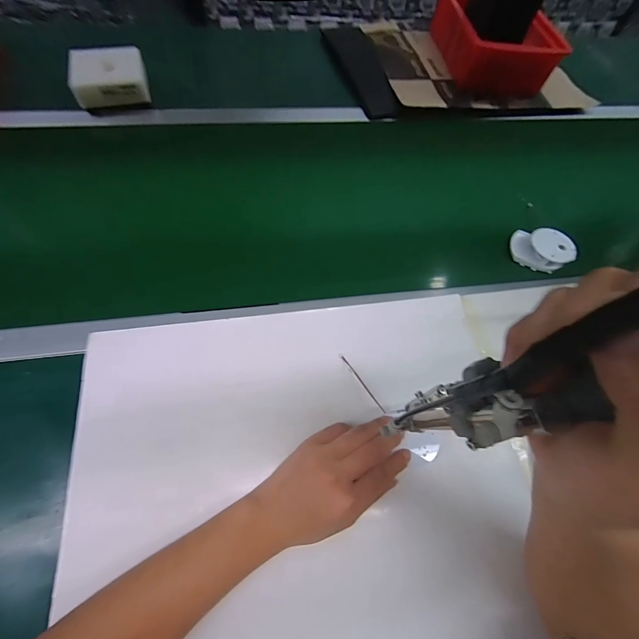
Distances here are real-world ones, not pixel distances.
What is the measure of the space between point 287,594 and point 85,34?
2339 millimetres

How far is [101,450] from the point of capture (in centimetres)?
33.8

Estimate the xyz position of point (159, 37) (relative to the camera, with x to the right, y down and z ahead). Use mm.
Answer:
(-838, -1474, 1637)

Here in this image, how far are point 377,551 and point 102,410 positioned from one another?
0.337 m

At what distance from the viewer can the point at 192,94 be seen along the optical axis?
71.59 inches

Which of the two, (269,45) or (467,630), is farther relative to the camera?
(269,45)

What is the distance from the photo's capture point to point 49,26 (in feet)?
4.777

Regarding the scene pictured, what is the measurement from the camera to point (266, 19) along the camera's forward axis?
1.634 meters

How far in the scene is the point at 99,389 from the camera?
0.354 meters

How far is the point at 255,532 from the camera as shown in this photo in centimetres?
28.3

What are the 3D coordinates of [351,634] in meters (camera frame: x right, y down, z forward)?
(0.032, 0.313, 0.314)

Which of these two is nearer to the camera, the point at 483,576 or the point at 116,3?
the point at 483,576

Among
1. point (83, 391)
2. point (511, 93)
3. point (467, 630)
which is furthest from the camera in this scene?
point (511, 93)

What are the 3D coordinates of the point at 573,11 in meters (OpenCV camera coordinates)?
(1.493, -1.810, 1.831)

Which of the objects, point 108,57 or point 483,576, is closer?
point 483,576

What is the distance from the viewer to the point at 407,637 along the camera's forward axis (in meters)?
0.310

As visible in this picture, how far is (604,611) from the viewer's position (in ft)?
0.699

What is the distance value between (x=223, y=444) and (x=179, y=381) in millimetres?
94

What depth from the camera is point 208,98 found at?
1.828 metres

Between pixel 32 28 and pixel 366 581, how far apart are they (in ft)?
7.837

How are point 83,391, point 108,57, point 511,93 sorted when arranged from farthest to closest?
1. point 511,93
2. point 108,57
3. point 83,391

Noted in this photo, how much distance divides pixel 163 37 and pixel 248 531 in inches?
89.64

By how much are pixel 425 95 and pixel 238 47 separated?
1.599m
